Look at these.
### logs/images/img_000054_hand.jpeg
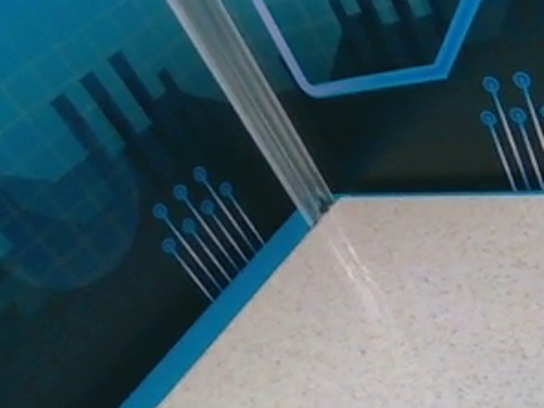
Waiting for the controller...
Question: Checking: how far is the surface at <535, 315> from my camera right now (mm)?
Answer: 603 millimetres from the camera.

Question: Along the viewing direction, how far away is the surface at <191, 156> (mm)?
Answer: 932 millimetres from the camera.

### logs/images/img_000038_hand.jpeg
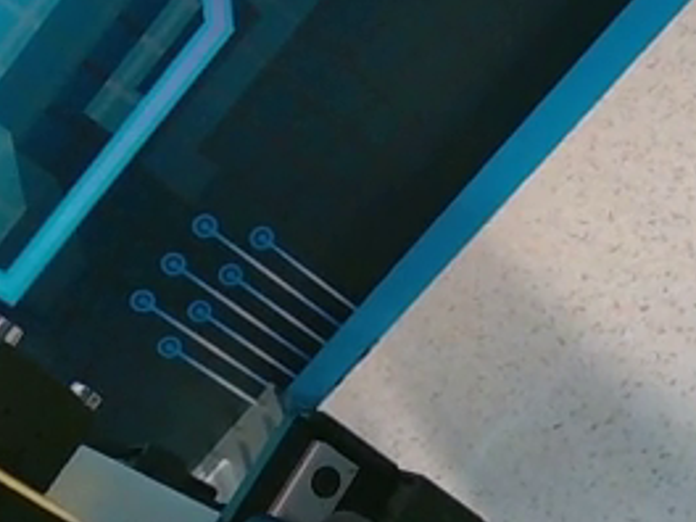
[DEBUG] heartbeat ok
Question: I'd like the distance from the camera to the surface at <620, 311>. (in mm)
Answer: About 569 millimetres.

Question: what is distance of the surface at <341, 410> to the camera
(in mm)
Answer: 727 millimetres, roughly.

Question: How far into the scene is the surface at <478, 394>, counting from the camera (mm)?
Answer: Its depth is about 621 millimetres.

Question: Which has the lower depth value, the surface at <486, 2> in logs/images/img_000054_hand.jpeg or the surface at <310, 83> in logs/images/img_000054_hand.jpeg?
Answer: I'd say the surface at <486, 2> in logs/images/img_000054_hand.jpeg.

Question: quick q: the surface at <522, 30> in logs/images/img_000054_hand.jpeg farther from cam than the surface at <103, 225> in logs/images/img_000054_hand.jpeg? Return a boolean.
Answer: false

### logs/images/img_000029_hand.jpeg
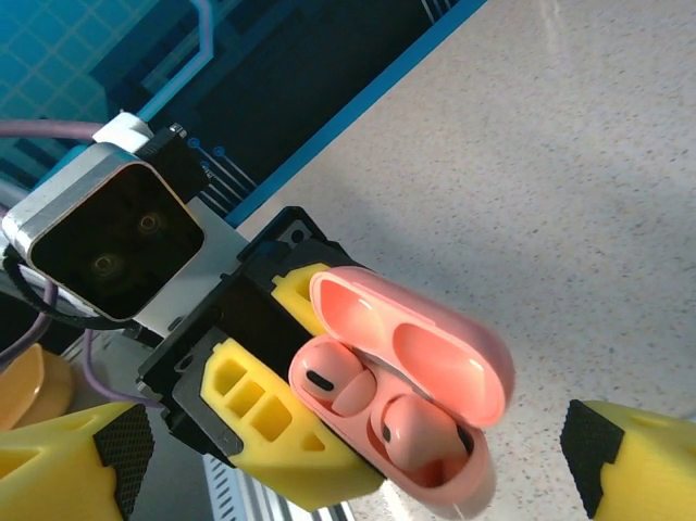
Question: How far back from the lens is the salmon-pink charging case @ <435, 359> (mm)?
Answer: Somewhere near 94 millimetres.

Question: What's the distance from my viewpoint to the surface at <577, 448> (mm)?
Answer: 88 millimetres from the camera.

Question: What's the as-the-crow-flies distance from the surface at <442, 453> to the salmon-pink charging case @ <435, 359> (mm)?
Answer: They're about 19 millimetres apart.

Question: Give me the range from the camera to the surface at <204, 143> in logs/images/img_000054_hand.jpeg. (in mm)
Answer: The camera is 944 millimetres from the surface at <204, 143> in logs/images/img_000054_hand.jpeg.

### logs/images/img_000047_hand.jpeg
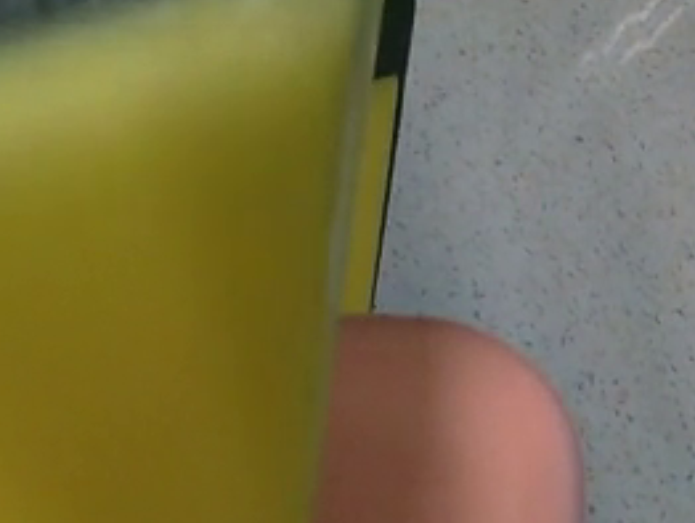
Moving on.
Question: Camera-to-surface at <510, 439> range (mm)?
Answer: It's 79 millimetres away.

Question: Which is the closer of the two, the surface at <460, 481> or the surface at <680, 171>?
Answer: That's the surface at <460, 481>.

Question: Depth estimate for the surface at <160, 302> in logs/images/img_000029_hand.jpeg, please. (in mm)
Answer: It's roughly 162 millimetres from the lens.

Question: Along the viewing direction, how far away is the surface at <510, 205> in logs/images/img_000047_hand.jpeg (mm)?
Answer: Depth: 472 millimetres.

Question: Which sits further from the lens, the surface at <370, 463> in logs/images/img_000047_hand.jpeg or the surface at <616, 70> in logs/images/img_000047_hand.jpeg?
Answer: The more distant is the surface at <616, 70> in logs/images/img_000047_hand.jpeg.

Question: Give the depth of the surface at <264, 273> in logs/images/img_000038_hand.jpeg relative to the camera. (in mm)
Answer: It's roughly 790 millimetres from the lens.

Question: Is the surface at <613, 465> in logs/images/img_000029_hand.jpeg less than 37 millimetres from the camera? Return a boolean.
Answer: false

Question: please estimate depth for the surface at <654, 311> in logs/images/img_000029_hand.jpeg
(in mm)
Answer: 327 millimetres.

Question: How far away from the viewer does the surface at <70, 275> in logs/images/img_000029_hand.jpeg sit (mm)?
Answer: Roughly 120 millimetres from the viewpoint.

